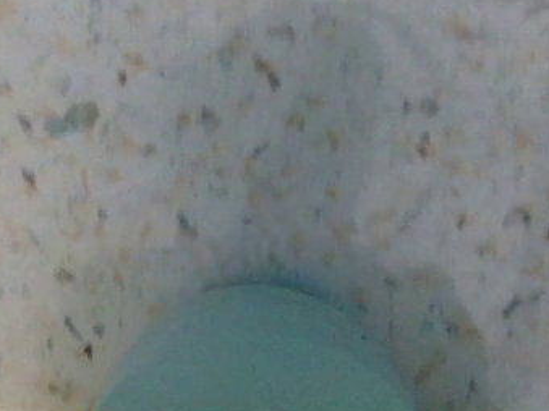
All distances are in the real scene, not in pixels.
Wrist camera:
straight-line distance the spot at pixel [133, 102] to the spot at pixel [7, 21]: 1.9 centimetres.
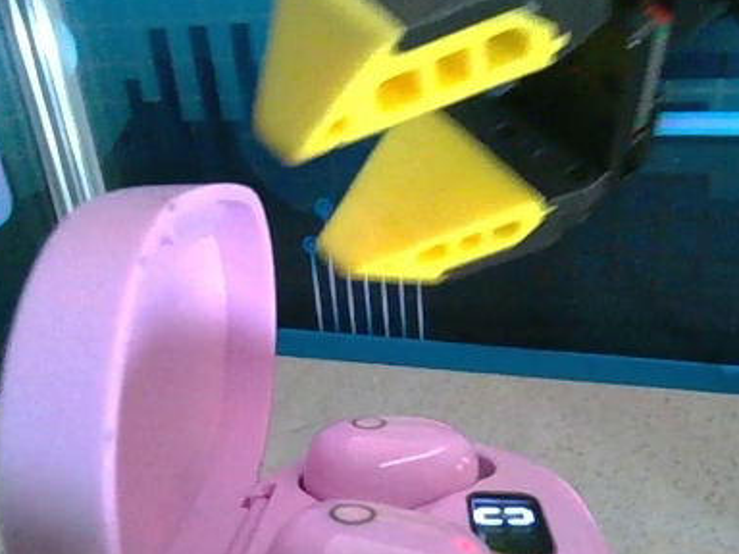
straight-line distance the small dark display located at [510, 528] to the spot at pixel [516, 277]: 63.4 centimetres.
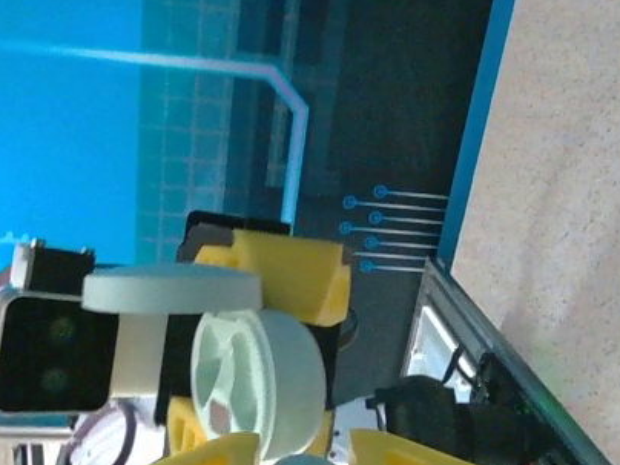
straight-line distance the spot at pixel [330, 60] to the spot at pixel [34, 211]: 41.6 centimetres.
